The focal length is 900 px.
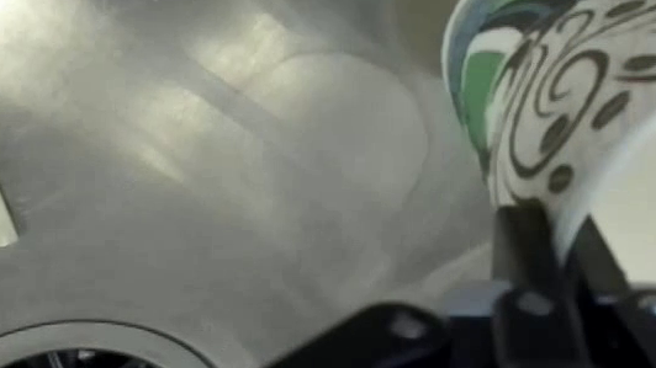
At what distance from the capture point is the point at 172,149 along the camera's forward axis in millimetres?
272

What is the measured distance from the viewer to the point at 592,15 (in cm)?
17.9

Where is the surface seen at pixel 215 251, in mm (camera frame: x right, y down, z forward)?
(-36, 22, 291)

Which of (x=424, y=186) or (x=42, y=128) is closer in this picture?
(x=42, y=128)

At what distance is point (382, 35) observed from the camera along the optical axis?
0.894ft

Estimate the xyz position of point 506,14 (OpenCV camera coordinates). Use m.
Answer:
(0.042, -0.040, 0.209)

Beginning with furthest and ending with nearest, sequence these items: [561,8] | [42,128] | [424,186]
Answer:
[424,186] → [42,128] → [561,8]

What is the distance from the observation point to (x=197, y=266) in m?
0.292

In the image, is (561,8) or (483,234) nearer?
(561,8)

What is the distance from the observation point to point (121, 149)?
26.8 cm

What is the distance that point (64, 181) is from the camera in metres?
0.268

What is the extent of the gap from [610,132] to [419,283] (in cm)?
17.3

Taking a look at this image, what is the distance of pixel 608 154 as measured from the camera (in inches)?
5.68

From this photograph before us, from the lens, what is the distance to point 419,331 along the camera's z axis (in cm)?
12.0

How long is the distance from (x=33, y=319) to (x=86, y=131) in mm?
66

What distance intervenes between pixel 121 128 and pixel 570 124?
14.7 cm

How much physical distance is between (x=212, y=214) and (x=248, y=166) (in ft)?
0.063

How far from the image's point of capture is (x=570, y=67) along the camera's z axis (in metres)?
0.171

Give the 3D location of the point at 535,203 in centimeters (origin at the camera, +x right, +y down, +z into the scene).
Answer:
(3.8, 0.4, 16.3)

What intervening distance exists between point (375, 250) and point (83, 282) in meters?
0.094

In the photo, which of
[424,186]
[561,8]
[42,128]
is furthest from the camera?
[424,186]

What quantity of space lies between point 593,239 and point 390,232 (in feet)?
0.498
